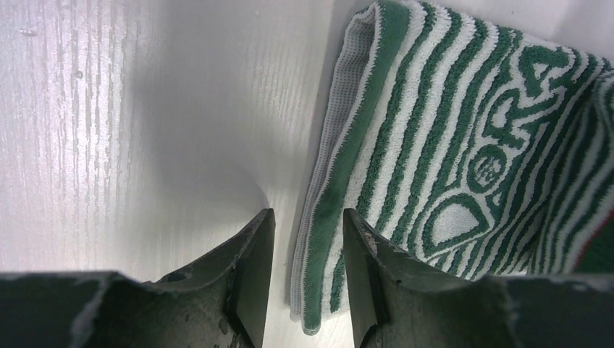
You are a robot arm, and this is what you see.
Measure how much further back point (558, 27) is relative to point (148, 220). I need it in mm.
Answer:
45 millimeters
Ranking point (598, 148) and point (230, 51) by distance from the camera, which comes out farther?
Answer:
Point (598, 148)
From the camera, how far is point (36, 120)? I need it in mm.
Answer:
99 millimeters
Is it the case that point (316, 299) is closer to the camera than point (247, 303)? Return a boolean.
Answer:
False
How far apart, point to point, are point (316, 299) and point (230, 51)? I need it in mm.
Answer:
132 millimeters
